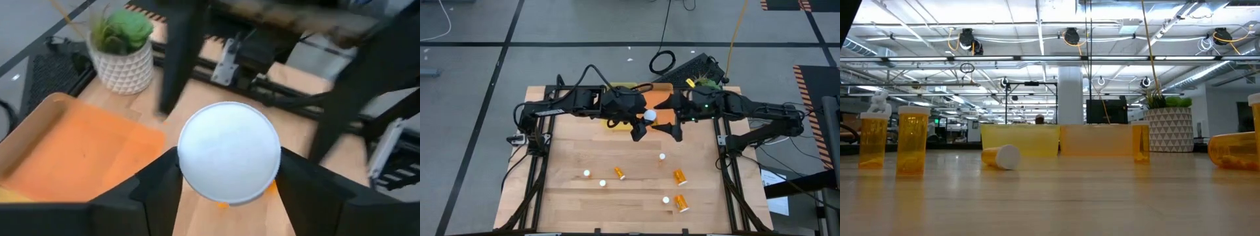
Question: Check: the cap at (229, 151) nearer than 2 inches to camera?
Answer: No

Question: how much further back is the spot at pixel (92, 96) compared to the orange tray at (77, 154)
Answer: 3.1 inches

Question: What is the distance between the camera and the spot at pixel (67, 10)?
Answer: 75.4 inches

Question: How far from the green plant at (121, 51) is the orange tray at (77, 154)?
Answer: 9.0 inches

